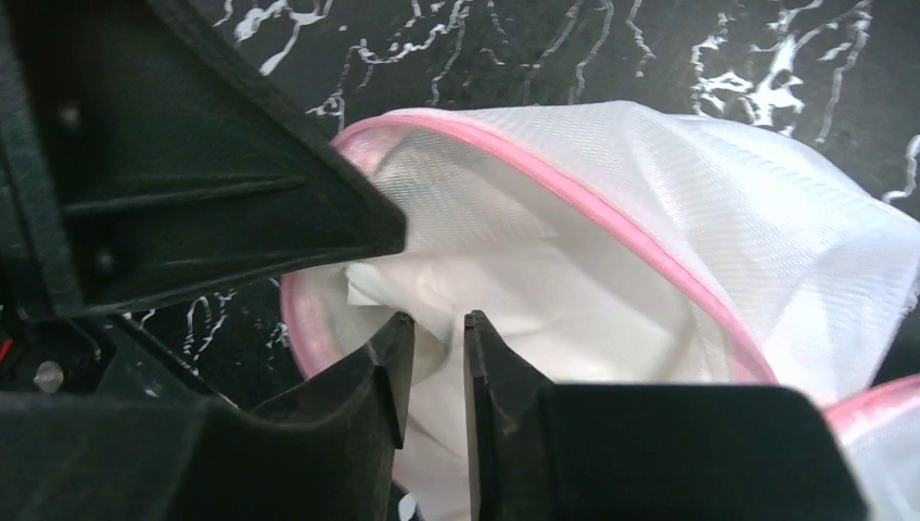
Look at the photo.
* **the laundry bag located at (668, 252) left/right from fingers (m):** right 0.062
